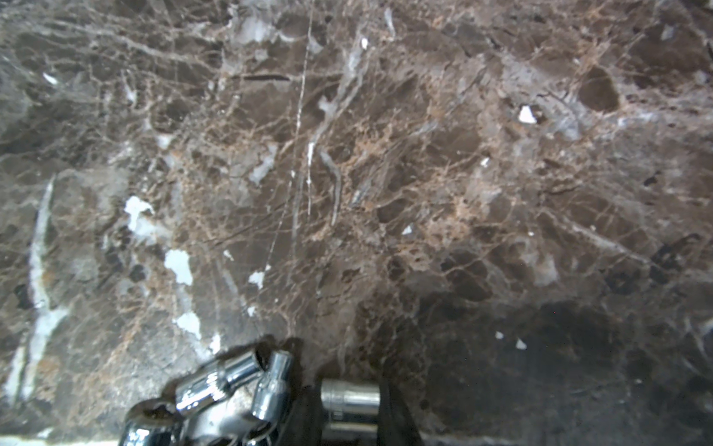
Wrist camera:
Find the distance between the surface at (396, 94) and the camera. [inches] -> The surface at (396, 94) is at a depth of 4.4 in.
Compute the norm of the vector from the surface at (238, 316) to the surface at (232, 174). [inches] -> The surface at (238, 316) and the surface at (232, 174) are 1.9 in apart.
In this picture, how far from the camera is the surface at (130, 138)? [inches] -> The distance from the camera to the surface at (130, 138) is 4.1 in.
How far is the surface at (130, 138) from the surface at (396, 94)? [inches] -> The actual distance between the surface at (130, 138) and the surface at (396, 94) is close to 4.0 in.
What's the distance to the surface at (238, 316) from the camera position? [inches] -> Looking through the camera, the surface at (238, 316) is about 3.9 in away.
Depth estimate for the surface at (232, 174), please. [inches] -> The camera sees the surface at (232, 174) at a depth of 4.2 in.
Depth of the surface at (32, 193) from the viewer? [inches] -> The distance from the camera to the surface at (32, 193) comes out to 4.0 in.
